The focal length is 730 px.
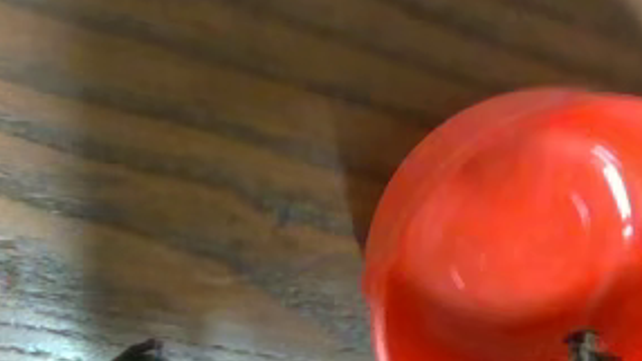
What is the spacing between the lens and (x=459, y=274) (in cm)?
13.5

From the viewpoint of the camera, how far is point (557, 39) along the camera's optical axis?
14.0 cm

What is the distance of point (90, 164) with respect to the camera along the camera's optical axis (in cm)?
13.4

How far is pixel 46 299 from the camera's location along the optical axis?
0.14 meters

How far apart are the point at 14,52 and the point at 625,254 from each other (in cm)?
11.6

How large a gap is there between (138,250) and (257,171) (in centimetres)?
2.6

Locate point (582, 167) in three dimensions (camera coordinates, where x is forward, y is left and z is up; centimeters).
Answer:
(12.9, -4.7, 0.2)

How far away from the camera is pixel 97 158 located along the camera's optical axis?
0.438 ft

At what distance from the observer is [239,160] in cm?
13.6

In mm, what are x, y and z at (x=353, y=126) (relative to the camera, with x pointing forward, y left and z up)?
(138, -6, 10)

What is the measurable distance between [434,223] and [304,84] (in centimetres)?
3.5

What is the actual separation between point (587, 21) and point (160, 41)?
82mm

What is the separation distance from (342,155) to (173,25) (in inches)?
1.53

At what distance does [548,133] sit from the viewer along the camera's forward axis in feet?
0.41

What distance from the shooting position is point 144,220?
0.446 feet

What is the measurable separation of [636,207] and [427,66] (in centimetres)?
4.7

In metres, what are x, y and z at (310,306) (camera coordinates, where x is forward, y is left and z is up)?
(0.141, 0.002, -0.024)

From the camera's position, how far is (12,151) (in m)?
0.13
